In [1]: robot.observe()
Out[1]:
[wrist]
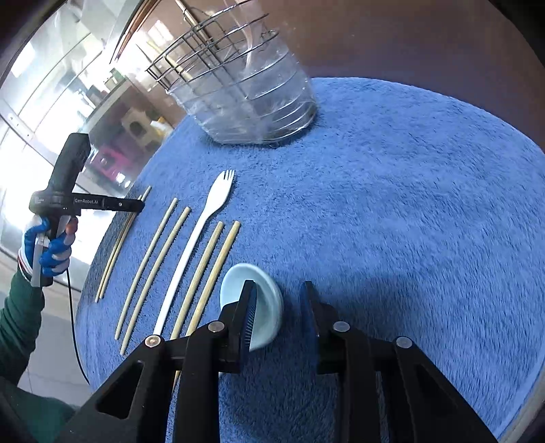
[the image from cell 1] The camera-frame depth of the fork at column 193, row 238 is 17.5 cm.
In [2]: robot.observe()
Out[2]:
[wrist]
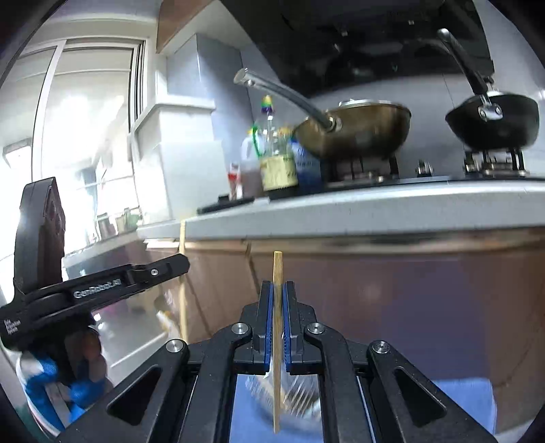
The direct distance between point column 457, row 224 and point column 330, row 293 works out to 20.8 cm.
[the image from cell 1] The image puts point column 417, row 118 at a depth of 13.9 cm.
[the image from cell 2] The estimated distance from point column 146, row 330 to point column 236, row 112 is 114.8 cm.
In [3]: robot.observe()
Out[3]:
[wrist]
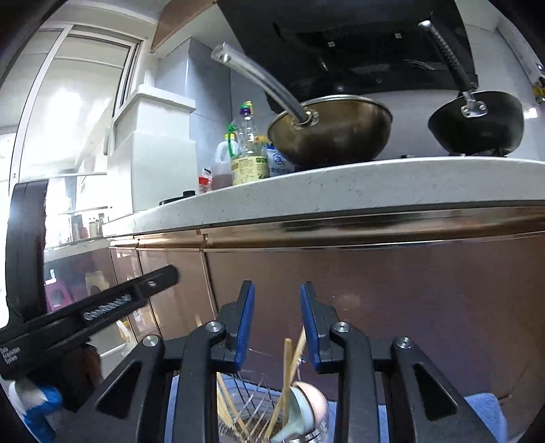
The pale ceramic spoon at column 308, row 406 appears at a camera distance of 12.8 cm.
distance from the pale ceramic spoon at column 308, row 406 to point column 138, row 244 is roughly 48.0 cm
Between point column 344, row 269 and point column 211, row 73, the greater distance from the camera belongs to point column 211, row 73.
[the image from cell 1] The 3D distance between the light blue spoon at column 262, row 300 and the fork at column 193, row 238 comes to 9.3 cm.
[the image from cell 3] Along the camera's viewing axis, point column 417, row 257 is 17.8 cm out.
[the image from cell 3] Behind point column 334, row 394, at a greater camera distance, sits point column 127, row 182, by 17.2 cm.
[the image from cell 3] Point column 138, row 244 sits 42.4 cm from the camera.
